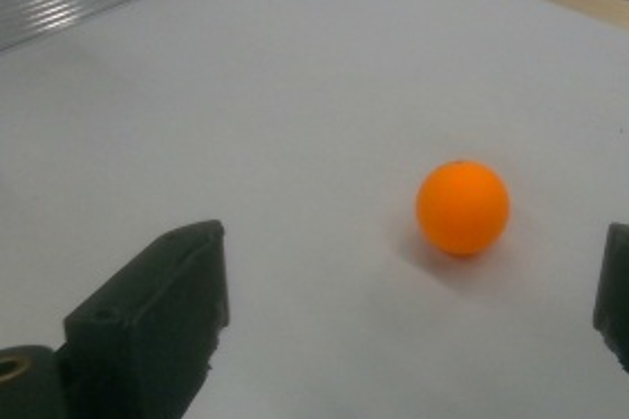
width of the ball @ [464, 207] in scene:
3.8 centimetres
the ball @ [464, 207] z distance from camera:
19.9 centimetres
